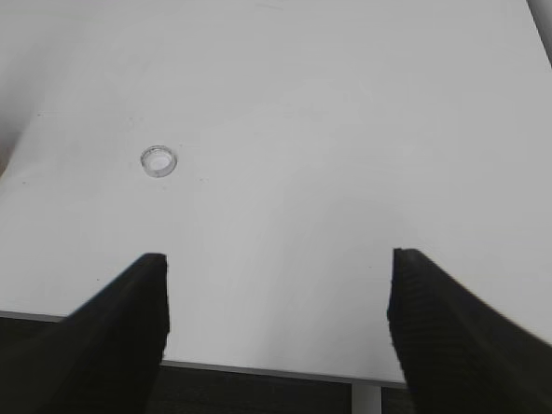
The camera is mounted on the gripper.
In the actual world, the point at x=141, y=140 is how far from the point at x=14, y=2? 0.296 metres
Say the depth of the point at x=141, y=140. 0.454 metres
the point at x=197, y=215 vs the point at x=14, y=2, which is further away The point at x=14, y=2
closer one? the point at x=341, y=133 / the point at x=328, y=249 The point at x=328, y=249
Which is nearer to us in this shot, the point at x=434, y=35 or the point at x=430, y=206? The point at x=430, y=206
